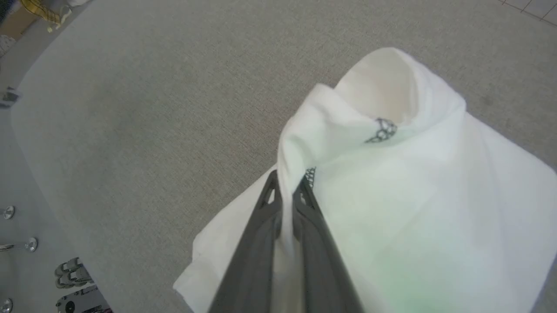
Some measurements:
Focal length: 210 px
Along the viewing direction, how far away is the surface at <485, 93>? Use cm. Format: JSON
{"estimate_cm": 15.8}
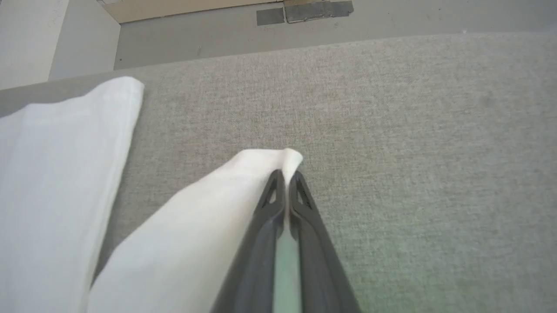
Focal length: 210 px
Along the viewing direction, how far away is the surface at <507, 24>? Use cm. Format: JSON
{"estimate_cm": 50.8}
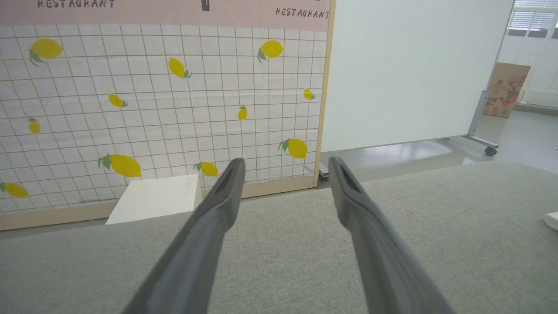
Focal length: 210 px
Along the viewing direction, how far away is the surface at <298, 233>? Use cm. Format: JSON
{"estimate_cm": 24.5}
